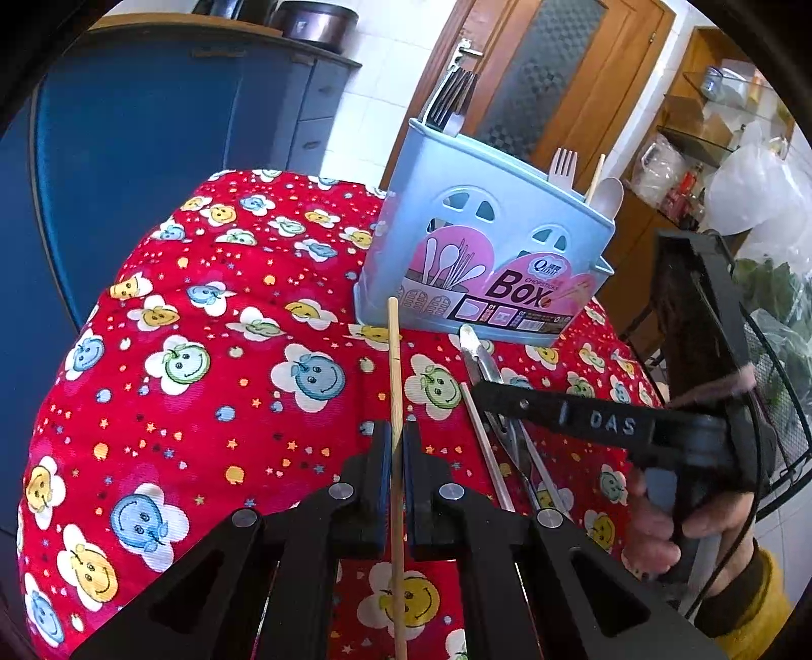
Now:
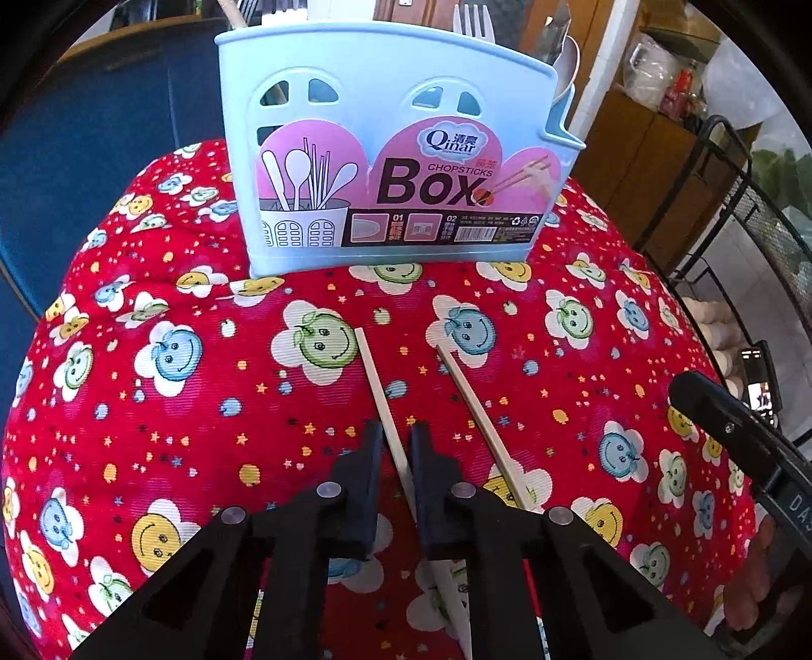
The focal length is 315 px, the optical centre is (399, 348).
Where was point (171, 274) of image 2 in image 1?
[277, 298]
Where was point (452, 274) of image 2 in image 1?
[511, 353]
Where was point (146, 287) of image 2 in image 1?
[253, 303]
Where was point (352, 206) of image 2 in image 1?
[469, 293]
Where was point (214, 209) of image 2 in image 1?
[312, 248]
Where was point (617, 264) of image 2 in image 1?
[610, 354]
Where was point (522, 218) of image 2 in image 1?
[561, 317]
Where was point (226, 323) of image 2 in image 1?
[364, 360]
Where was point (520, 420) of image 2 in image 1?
[554, 457]
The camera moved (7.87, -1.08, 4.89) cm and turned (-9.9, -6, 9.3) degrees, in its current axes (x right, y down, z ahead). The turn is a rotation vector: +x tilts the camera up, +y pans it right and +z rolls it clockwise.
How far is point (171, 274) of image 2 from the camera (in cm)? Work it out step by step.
Same point in image 1: (277, 298)
Lens distortion: too large to triangulate
Estimated depth ≈ 16.5 cm
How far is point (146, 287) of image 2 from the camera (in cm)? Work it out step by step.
Same point in image 1: (253, 303)
Lens distortion: too large to triangulate
Estimated depth ≈ 15.3 cm
